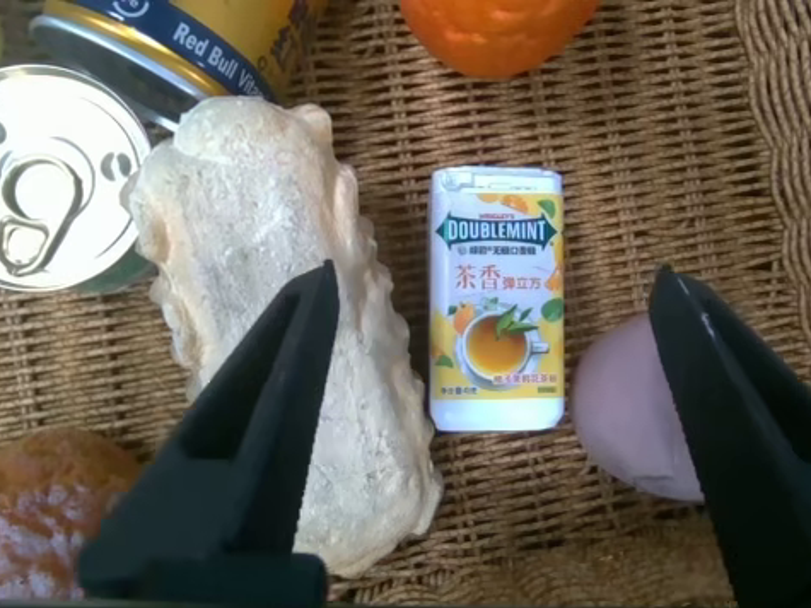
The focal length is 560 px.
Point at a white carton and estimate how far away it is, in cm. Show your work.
Location: (497, 294)
Endpoints: (496, 168), (496, 431)
Apparent size = 431 − 168 = 263 px
Physical size ≈ 7.9 cm
Distance from the camera = focal length × physical size ÷ apparent size = 560 × 7.9 ÷ 263 = 16.8 cm
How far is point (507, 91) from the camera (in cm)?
21.5
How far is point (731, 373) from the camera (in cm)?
9.0
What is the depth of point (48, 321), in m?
0.19
